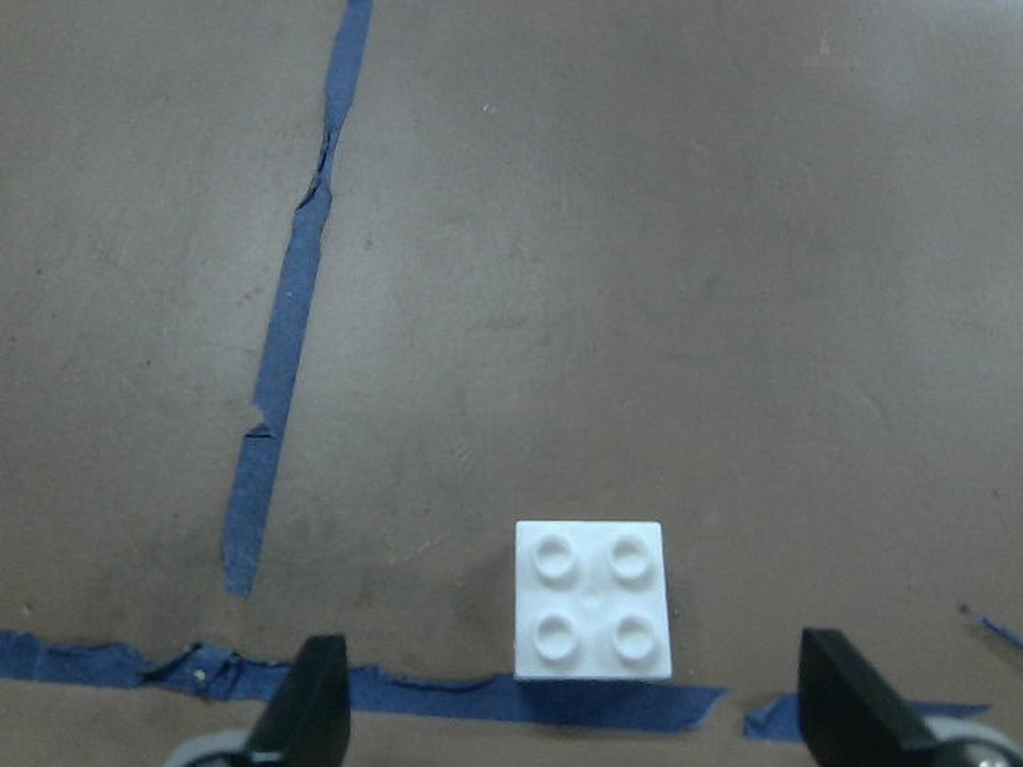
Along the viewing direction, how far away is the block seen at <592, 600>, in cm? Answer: 15.4
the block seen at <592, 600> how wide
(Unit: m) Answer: 0.031
